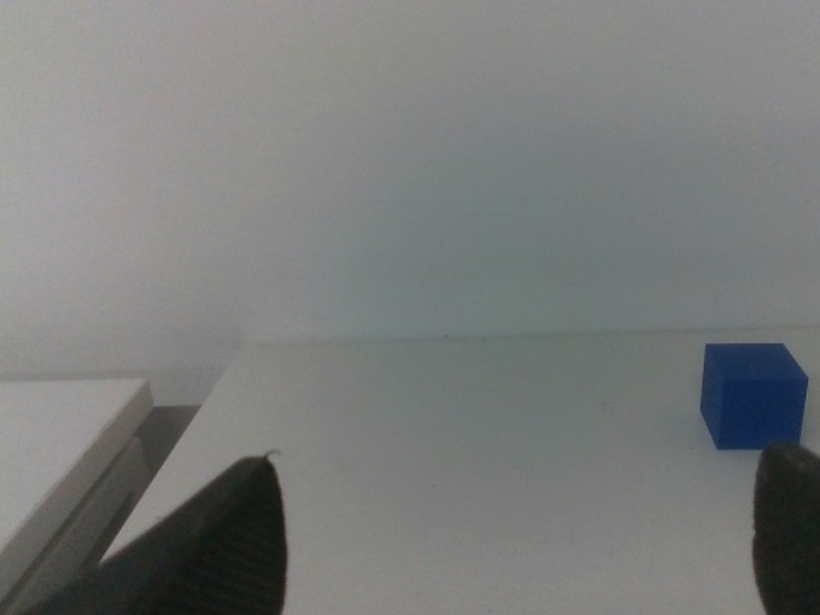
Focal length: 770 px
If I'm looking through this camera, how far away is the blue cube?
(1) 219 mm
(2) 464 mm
(2)

